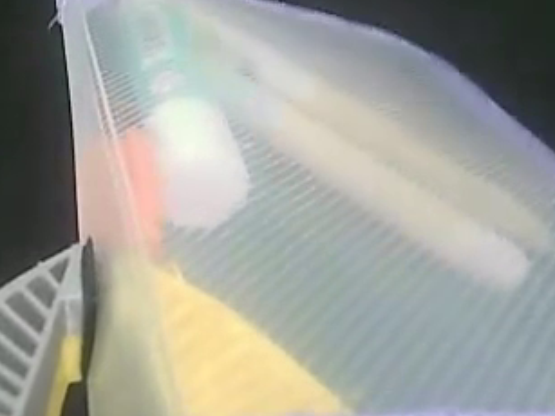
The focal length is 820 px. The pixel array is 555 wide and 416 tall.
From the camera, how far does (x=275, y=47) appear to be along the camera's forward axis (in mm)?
235

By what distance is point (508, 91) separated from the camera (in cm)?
29.2

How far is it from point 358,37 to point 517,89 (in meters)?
0.062

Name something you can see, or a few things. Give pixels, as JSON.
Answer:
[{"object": "short white cylinder", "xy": [199, 161]}, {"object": "long pale stick", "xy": [398, 179]}]

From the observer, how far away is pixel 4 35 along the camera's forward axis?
23.9 centimetres

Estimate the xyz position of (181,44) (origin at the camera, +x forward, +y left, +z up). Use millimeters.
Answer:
(214, 25, 43)

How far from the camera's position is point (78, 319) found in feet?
0.382

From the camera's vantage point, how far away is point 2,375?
0.097 metres

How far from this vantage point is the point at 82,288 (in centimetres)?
12.1

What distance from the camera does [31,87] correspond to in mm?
243

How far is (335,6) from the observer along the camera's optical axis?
0.887 ft

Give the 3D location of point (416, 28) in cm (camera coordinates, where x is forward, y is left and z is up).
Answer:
(28.0, -4.6, 6.0)
